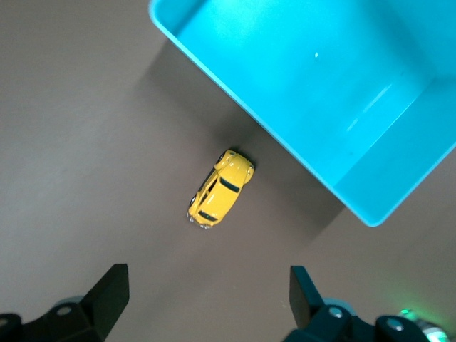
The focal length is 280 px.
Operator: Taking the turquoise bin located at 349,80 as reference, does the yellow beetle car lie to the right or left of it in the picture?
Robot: left
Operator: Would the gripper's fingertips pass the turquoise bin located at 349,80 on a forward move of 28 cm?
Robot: yep
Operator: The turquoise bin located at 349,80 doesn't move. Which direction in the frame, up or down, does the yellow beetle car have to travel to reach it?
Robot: up
